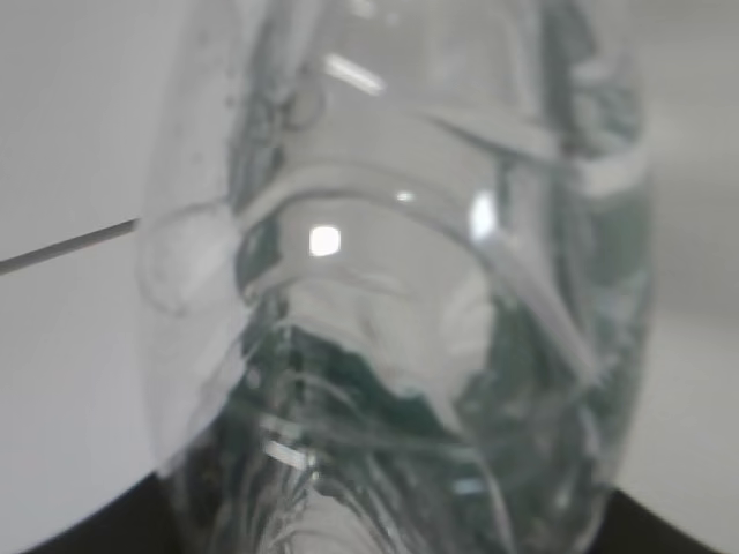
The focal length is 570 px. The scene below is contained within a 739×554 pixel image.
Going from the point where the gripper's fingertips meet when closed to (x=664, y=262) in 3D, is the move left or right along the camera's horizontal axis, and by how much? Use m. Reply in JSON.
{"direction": "right", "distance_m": 0.113}

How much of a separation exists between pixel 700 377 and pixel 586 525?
18.9 cm

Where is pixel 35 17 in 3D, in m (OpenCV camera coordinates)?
(-0.195, -0.140, 0.333)

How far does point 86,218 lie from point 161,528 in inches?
13.38

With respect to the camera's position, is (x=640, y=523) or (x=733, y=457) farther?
(x=733, y=457)

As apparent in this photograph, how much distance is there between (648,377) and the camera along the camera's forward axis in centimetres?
24.7

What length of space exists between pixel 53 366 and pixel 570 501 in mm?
369

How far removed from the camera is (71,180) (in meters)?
0.357

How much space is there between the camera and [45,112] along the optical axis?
13.51 inches

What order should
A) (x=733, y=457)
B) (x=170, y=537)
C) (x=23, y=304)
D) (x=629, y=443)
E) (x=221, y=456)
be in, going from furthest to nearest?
(x=23, y=304) > (x=629, y=443) > (x=733, y=457) > (x=221, y=456) > (x=170, y=537)

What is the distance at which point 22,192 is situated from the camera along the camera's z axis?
341 mm

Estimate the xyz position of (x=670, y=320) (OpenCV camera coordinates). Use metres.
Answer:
(0.121, 0.025, 0.230)

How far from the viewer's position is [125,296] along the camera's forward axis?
1.272 ft

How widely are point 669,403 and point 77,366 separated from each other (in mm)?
344

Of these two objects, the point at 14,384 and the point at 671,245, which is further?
the point at 14,384

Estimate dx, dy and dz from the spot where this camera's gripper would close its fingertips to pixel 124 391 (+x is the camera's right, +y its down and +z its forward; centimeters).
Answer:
(-17.2, 6.1, 27.6)

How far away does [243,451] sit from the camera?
92 millimetres

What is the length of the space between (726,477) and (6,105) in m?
0.409

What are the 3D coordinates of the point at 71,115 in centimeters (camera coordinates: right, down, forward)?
(-18.3, -8.7, 35.2)

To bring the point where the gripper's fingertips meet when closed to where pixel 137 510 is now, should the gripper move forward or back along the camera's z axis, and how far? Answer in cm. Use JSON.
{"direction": "back", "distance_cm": 4.8}

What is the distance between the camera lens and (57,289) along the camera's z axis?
14.18 inches

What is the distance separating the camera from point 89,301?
1.227 ft

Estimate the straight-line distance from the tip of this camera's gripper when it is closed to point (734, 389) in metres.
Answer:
0.170

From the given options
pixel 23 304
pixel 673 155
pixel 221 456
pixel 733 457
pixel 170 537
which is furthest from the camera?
pixel 23 304

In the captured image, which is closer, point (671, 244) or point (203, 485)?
point (203, 485)

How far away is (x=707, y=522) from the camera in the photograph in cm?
24.9
